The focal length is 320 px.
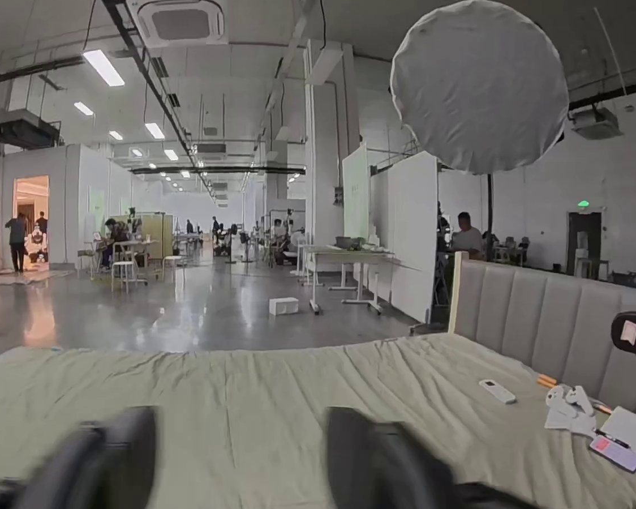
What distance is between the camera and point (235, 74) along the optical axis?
7.05 metres

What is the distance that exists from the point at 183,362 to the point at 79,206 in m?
6.71

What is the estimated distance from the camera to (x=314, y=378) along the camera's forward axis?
3.223 ft

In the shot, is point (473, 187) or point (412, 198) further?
point (473, 187)

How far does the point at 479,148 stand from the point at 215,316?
9.979ft

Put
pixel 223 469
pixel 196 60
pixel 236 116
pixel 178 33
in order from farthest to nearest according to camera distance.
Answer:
pixel 236 116
pixel 196 60
pixel 178 33
pixel 223 469

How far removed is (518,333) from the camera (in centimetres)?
110.5

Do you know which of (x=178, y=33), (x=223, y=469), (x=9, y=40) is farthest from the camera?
(x=9, y=40)

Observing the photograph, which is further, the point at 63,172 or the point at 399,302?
the point at 63,172

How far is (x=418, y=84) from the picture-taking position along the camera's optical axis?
4.344 ft

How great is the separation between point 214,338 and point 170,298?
1813 mm

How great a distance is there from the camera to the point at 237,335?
284.3 centimetres

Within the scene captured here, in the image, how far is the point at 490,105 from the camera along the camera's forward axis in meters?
1.25

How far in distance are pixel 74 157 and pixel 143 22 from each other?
15.194 ft

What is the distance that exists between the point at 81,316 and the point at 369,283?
12.763 ft

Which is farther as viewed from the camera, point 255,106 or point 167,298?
point 255,106

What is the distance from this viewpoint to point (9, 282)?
403.6 cm

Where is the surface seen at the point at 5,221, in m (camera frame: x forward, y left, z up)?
(4.898, 6.976, 0.885)

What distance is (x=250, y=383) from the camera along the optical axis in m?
0.91

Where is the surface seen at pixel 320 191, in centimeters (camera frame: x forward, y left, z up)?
(641.1, -7.4, 125.1)

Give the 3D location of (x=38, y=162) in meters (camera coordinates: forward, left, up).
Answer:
(5.222, 6.213, 2.279)

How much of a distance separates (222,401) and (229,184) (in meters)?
7.54

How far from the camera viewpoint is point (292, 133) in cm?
781.3
